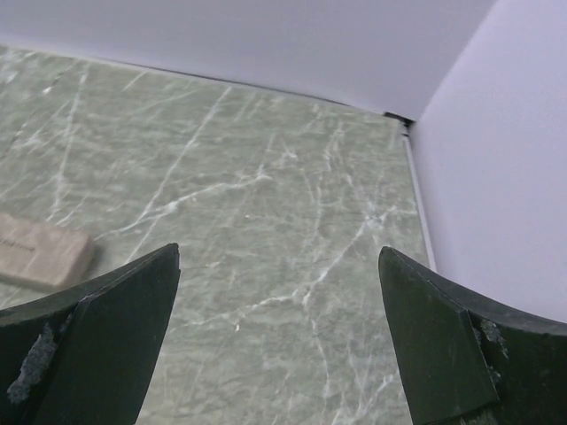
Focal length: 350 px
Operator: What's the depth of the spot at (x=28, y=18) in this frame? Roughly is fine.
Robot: 56 cm
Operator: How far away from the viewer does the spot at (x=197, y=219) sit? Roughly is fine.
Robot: 47 cm
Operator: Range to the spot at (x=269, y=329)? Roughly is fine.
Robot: 41 cm
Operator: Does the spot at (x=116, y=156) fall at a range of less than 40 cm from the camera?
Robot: No
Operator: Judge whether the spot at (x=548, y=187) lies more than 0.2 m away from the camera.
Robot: Yes
